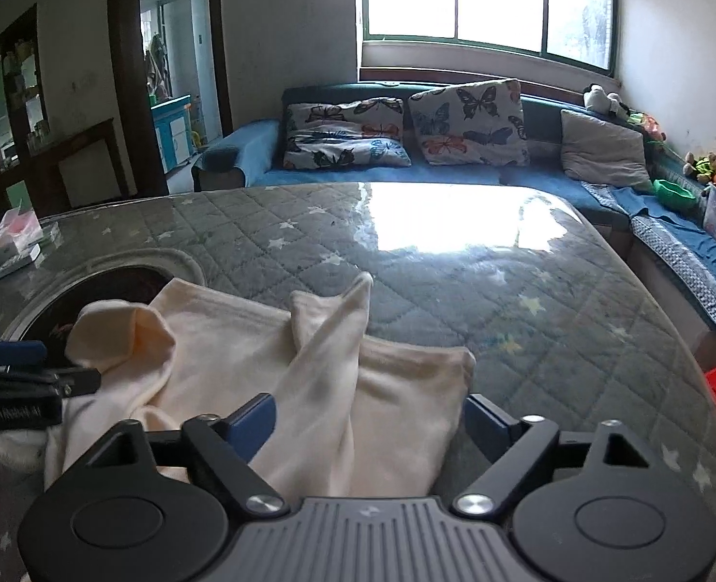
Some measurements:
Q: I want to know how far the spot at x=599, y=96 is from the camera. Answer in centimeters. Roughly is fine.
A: 155 centimeters
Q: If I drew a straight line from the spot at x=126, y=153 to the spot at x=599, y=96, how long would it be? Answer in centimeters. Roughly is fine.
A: 318 centimeters
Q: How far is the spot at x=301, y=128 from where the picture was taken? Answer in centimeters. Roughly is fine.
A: 168 centimeters
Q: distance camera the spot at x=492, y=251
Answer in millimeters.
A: 358 millimeters
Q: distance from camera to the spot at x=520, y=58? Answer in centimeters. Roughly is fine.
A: 199 centimeters
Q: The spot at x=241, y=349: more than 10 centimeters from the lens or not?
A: yes
